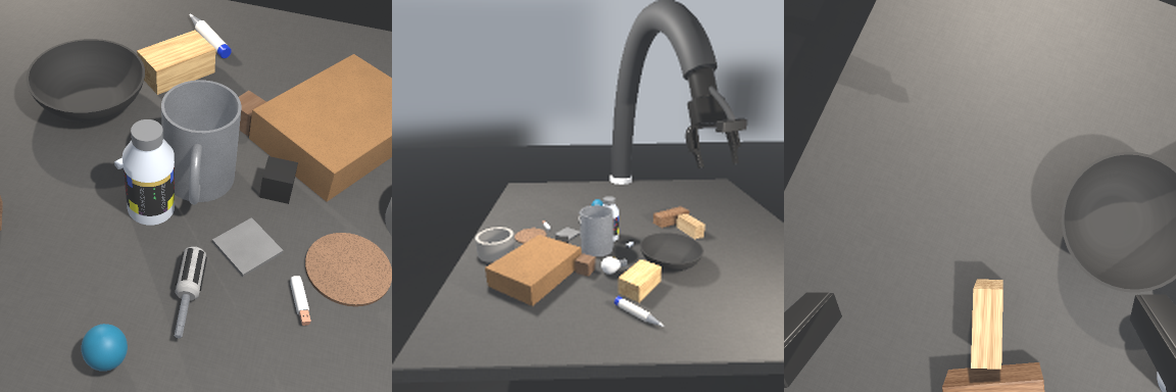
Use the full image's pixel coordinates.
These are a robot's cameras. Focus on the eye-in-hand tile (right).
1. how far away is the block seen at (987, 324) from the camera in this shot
Maybe 0.250 m.
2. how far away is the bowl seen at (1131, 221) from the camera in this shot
Maybe 0.275 m.
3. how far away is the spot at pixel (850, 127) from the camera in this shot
Maybe 0.321 m.
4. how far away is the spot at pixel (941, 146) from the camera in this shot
Maybe 0.308 m.
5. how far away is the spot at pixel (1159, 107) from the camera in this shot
Maybe 0.285 m.
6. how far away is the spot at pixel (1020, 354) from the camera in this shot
Maybe 0.281 m.
